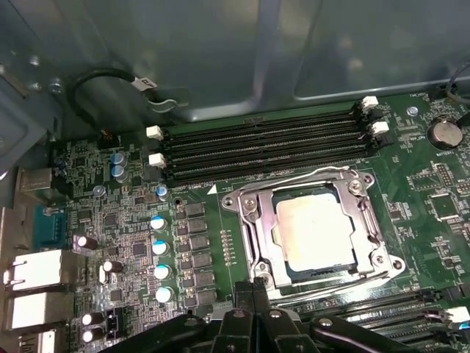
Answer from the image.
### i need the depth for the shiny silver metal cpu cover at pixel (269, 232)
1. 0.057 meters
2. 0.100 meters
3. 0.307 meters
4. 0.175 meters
4.

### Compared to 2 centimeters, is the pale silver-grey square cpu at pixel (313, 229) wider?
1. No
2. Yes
2.

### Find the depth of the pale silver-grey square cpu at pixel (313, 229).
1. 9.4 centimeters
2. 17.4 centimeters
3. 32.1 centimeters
2.

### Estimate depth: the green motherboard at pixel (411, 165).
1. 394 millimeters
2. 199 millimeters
2.

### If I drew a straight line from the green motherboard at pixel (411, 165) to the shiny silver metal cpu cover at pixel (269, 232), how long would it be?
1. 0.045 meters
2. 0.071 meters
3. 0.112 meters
3.

